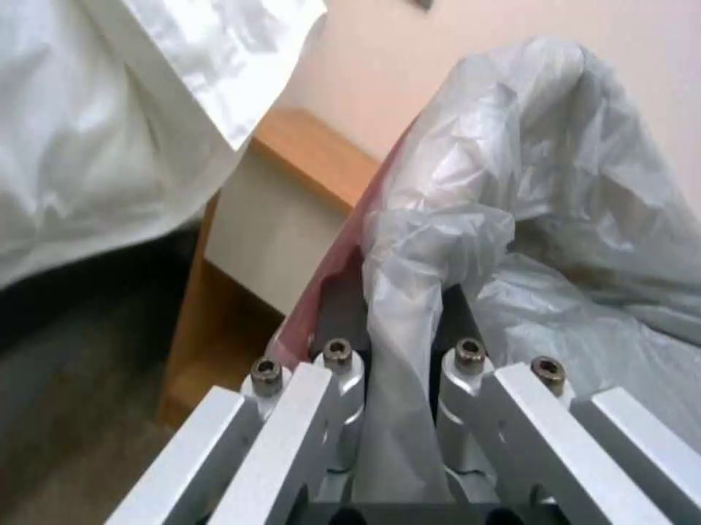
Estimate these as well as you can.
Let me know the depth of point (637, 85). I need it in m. 0.669 metres, roughly.
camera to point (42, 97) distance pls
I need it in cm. I'd estimate 24.2 centimetres.
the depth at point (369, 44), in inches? The camera is 28.8 inches from point (369, 44).
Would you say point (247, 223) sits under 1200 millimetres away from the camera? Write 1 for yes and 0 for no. 1
